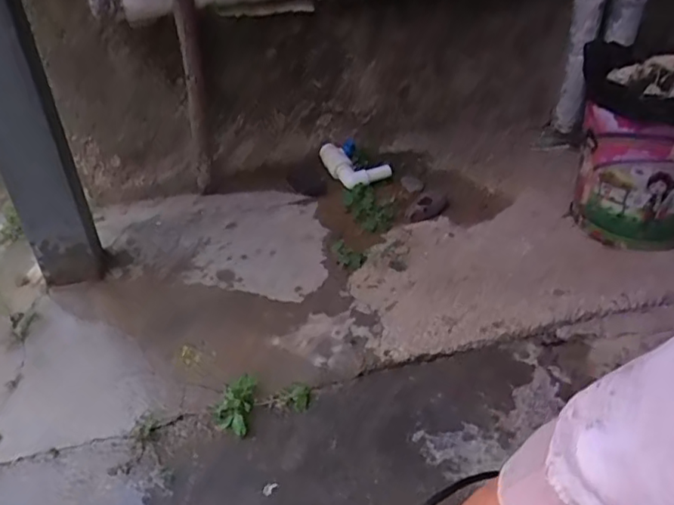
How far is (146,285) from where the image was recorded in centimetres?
91.5

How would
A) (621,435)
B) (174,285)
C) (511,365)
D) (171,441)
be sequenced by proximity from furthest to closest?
(174,285), (511,365), (171,441), (621,435)

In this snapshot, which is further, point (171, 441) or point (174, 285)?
point (174, 285)

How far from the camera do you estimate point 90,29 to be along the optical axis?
3.403 ft

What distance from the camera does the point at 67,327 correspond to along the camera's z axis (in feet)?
2.861

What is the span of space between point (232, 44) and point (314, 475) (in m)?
0.788

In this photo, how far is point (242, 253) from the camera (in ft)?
3.333

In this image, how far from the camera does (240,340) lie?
0.850 meters

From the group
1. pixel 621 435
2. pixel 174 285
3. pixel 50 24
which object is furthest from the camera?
pixel 50 24

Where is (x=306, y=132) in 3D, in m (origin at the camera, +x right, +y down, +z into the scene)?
(-0.066, -0.257, 1.279)

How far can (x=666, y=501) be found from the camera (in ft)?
0.754

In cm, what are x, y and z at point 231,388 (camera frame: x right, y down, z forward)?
(-13.6, 17.6, 77.0)

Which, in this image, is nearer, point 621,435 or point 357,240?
point 621,435

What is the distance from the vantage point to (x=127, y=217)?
1127mm

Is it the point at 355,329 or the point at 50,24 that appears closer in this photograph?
the point at 355,329

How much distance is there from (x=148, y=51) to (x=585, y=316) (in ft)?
2.840

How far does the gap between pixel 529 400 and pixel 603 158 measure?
0.424 meters

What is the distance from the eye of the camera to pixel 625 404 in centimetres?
25.6

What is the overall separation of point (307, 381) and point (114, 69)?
68.7cm

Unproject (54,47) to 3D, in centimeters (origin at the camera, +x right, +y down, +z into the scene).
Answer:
(-49.5, -36.0, 104.6)

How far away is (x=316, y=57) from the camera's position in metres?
1.228

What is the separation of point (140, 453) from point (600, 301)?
2.211ft

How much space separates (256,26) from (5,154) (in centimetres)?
51.5
